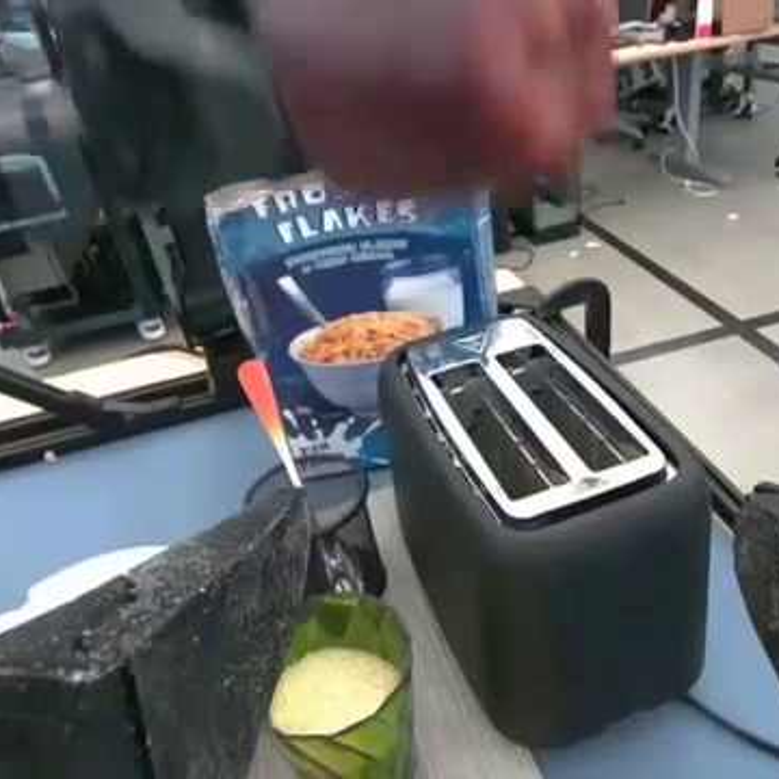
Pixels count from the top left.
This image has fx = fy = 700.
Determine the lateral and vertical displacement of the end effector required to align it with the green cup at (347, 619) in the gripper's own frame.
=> 2.7 in left / 8.1 in down
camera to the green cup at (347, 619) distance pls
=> 15.7 in
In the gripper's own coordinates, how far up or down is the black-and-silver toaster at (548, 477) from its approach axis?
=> 4.3 in down
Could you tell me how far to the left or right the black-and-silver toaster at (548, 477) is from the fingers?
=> 1.6 in right
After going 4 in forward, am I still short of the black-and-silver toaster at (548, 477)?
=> yes
